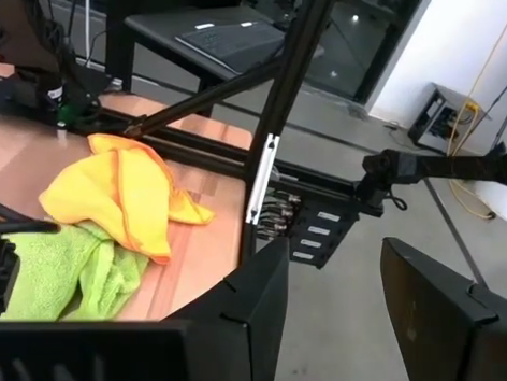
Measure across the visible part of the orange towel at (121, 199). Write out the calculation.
True span ≈ 15.7 cm
Opposite edges: (77, 162), (167, 237)
Apparent span = √((167 − 77)² + (237 − 162)²) = 117 px
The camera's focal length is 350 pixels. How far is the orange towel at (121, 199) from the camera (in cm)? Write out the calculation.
Depth = focal length × true span / apparent span = 350 × 15.7 / 117 = 47.0 cm
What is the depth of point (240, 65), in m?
0.847
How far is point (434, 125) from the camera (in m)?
3.423
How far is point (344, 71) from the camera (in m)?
3.504
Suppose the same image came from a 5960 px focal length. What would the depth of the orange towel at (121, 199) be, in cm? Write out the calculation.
Depth = focal length × true span / apparent span = 5960 × 15.7 / 117 = 799.8 cm
